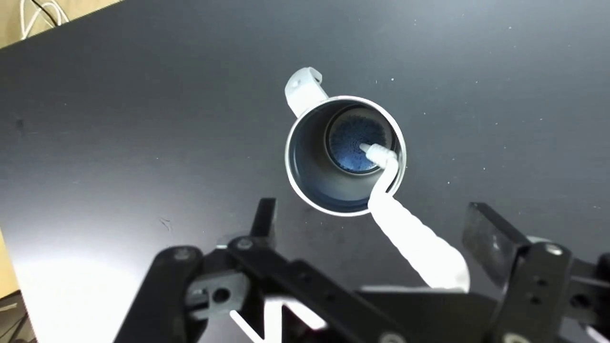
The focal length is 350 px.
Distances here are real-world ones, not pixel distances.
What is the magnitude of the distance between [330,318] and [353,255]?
43.4cm

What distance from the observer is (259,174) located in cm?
50.8

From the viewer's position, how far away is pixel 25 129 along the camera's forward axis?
0.580 m

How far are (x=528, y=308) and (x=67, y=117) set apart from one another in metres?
0.658

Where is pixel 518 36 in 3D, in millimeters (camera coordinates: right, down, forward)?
(252, -163, 418)

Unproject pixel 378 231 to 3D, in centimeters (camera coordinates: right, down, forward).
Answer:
(9.9, 8.0, 48.5)

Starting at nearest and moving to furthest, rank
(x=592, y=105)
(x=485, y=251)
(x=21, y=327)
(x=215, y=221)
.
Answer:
(x=485, y=251)
(x=592, y=105)
(x=215, y=221)
(x=21, y=327)

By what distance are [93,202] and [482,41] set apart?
24.35 inches

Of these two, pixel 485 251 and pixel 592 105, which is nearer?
pixel 485 251

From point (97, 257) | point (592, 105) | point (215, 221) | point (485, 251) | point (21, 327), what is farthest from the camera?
point (21, 327)

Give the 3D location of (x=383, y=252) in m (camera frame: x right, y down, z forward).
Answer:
(0.107, 0.110, 0.489)

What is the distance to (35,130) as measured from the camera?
576 millimetres

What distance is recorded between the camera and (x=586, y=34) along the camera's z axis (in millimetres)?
404

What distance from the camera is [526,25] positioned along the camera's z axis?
1.361 ft

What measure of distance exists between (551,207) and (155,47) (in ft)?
1.899

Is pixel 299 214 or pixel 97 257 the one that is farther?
pixel 97 257

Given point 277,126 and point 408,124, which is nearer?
point 408,124

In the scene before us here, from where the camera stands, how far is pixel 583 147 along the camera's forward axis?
42.2 cm

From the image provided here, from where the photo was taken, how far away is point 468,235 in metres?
0.160

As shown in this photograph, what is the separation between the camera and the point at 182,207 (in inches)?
21.35

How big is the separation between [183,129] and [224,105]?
7.5 cm

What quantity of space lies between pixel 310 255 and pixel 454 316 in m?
0.434

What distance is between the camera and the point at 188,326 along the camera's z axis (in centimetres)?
9.9
